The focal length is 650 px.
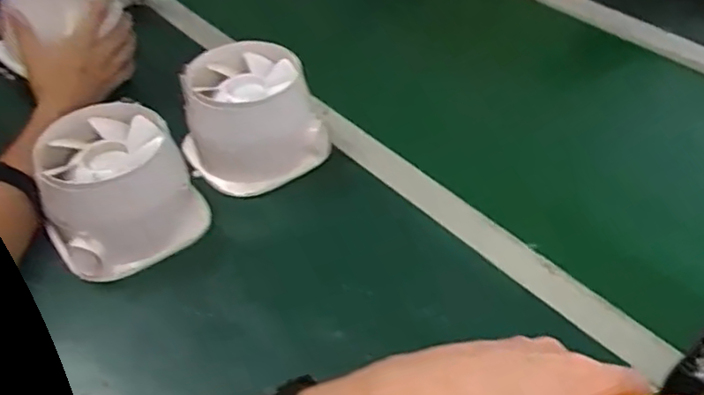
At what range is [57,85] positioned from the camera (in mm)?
781

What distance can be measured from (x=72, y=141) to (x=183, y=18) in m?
0.42

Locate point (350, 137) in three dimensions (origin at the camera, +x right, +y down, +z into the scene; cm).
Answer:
(-0.2, -6.8, 74.7)

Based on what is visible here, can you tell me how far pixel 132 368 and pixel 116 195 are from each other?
15.8cm

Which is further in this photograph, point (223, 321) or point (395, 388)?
point (223, 321)

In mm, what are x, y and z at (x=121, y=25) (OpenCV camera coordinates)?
(-298, -223, 844)

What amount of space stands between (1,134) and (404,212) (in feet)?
1.78

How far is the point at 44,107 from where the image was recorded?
80.0cm

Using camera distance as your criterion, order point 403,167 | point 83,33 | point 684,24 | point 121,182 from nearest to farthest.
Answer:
point 121,182 → point 403,167 → point 83,33 → point 684,24

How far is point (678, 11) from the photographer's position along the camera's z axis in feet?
3.22

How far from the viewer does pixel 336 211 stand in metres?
0.70

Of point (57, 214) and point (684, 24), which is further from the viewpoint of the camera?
point (684, 24)

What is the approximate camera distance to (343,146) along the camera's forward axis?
0.74 m

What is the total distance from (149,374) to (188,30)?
595mm

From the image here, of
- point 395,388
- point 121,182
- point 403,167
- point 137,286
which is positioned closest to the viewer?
point 395,388

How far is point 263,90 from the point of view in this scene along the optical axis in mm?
700

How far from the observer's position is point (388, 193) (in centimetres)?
69.4

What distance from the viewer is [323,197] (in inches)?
27.65

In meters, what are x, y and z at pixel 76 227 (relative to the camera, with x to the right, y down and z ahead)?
(-0.248, 0.027, 0.587)

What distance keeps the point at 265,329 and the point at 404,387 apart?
29.3 cm

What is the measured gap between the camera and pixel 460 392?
31.5 cm

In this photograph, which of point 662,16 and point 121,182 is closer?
point 121,182

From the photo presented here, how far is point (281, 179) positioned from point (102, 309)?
219 mm
